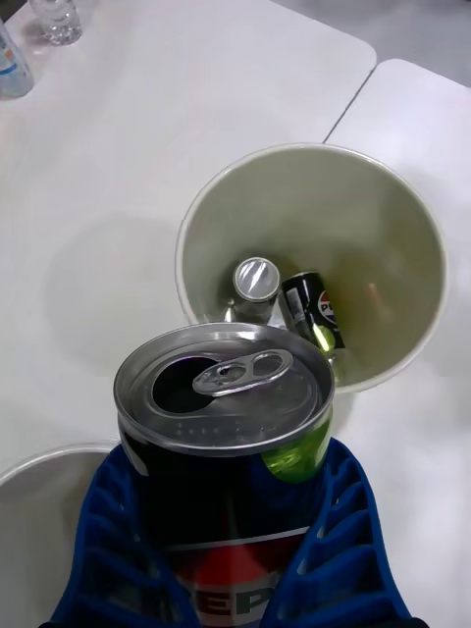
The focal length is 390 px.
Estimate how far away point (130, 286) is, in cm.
53.5
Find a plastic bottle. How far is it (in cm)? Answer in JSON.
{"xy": [15, 77], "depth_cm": 60.2}
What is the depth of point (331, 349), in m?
0.433
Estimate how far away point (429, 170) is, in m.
0.581
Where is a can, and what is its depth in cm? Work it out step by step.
Position in the image: (308, 304)
Opposite edges: (288, 323), (332, 308)
Apparent size = sqrt((332 - 288)**2 + (323 - 308)**2) = 46 px
True size ~ 5.7 cm
Depth = focal length * true size / apparent size = 390 * 5.7 / 46 = 48.3 cm
